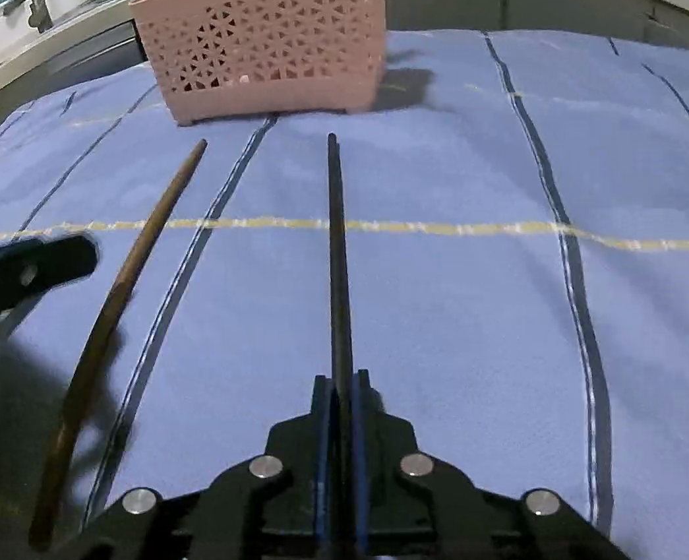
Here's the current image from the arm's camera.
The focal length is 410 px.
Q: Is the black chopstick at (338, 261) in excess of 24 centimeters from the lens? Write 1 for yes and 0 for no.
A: 0
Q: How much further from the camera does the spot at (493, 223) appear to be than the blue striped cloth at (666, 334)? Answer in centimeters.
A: 4.8 centimeters
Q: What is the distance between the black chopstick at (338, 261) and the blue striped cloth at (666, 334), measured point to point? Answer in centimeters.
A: 13.6 centimeters
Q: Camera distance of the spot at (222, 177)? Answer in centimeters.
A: 21.3 centimeters
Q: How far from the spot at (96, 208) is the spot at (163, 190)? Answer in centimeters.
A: 5.0 centimeters
